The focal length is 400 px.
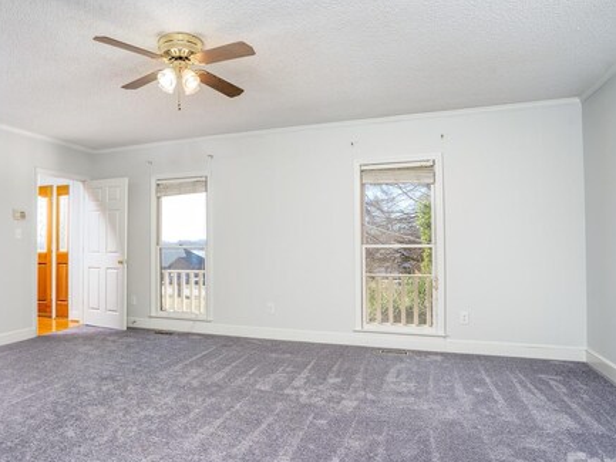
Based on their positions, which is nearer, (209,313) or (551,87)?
(551,87)

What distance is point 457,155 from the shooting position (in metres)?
4.53

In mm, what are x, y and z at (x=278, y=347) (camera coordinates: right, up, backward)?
(-350, -1296, -4483)

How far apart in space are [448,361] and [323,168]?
8.00 ft

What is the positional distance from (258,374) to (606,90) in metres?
3.83

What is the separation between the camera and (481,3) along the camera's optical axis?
8.21ft

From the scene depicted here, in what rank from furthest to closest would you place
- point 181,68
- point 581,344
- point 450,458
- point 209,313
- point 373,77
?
1. point 209,313
2. point 581,344
3. point 373,77
4. point 181,68
5. point 450,458

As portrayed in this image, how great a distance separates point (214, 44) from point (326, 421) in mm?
2663

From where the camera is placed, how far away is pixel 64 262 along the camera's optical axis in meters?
6.03

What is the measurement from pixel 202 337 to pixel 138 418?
7.68 ft

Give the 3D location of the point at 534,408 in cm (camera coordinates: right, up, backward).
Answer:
(152, -122, -297)

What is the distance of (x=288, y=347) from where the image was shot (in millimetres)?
4501

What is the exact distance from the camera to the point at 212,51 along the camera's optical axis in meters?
2.41

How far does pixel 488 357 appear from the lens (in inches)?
168

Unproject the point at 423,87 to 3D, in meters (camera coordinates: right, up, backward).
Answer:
(1.02, 1.30, -3.82)

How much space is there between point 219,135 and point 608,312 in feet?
14.4

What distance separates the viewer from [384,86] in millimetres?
3742

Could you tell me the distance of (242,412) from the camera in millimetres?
2699

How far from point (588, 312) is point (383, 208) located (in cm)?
218

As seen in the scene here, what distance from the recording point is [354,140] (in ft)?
15.7

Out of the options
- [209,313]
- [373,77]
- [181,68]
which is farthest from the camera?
[209,313]

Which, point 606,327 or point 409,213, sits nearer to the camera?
point 606,327

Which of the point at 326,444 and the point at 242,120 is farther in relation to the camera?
the point at 242,120
